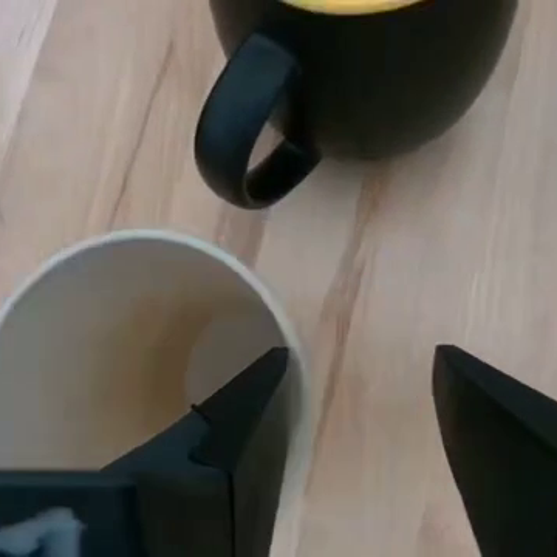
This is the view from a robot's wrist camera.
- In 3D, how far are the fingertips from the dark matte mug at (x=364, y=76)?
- Approx. 8.1 cm
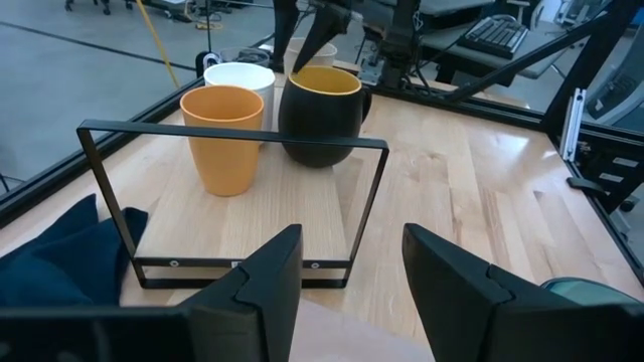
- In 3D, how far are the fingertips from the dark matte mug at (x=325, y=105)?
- Approx. 26.9 cm
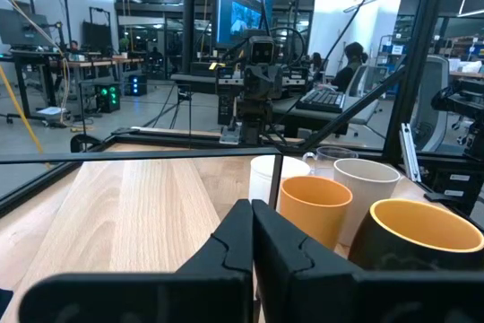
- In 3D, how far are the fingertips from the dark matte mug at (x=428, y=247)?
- Approx. 20.5 cm
